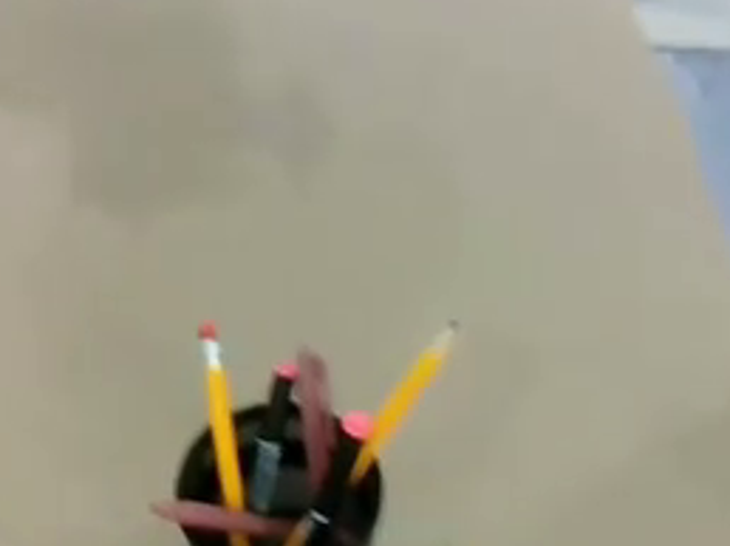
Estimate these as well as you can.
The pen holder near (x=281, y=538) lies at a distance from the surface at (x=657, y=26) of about 2184 millimeters.
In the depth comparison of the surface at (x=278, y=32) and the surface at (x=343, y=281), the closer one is the surface at (x=343, y=281).
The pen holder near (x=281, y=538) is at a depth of 423 millimeters.
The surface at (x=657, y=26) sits 2355 millimeters from the camera.
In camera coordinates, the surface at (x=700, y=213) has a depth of 637 millimeters.
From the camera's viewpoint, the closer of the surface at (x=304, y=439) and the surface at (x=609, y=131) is the surface at (x=304, y=439).
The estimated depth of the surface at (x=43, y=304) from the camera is 571 millimeters.
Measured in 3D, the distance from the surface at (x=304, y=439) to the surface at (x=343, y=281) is 176 millimeters.
